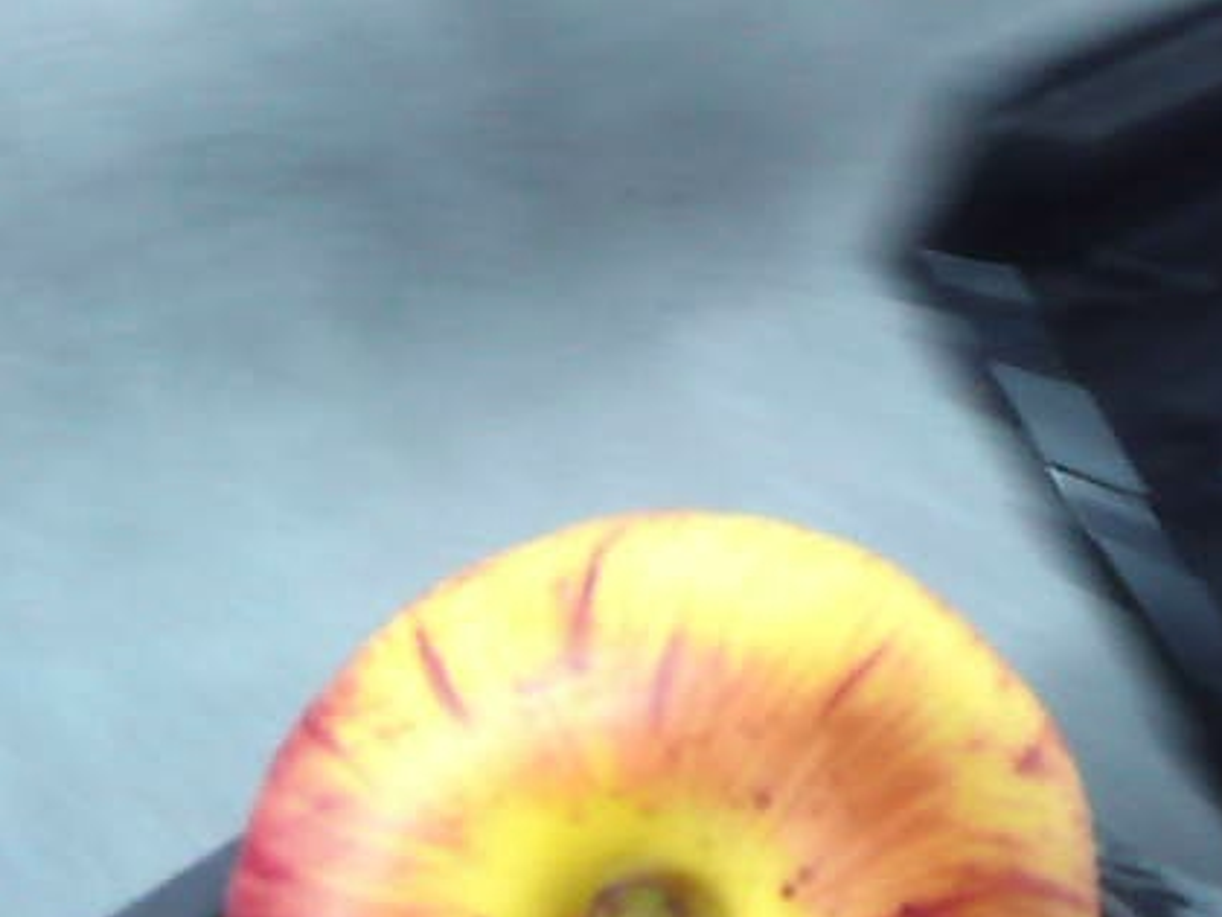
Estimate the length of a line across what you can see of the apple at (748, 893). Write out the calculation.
Physical size ≈ 6.3 cm
Opposite edges: (231, 893), (1095, 893)
Apparent size = 1095 - 231 = 864 px
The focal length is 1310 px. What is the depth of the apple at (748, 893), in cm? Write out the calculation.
Depth = focal length × physical size / apparent size = 1310 × 6.3 / 864 = 9.6 cm
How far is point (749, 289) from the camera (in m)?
0.34
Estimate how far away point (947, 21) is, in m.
0.36
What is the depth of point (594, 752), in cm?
8.9
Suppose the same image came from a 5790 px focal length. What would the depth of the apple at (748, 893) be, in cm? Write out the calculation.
Depth = focal length × physical size / apparent size = 5790 × 6.3 / 864 = 42.2 cm
